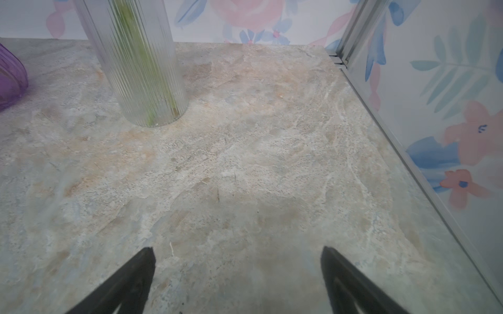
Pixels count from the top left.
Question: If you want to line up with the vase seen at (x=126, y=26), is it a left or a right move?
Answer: Left, no doubt.

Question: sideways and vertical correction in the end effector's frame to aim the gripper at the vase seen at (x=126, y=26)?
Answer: It's 10.1 centimeters to the left and 11.5 centimeters up in the gripper's frame.

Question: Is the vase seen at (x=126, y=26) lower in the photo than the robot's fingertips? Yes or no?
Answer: No.

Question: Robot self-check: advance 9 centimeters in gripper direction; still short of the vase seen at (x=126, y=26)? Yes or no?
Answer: yes

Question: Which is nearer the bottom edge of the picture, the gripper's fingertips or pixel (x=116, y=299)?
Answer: Pixel (x=116, y=299) is closer to the bottom edge than the gripper's fingertips.

